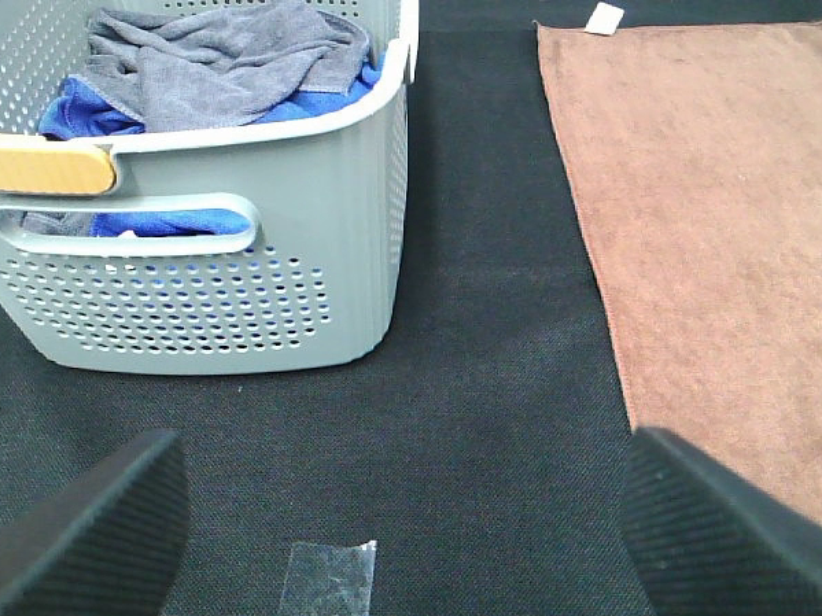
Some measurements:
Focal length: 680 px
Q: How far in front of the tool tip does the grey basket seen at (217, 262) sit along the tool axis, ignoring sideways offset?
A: 22.1 centimetres
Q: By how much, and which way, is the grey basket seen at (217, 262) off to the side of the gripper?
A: 9.0 centimetres to the left
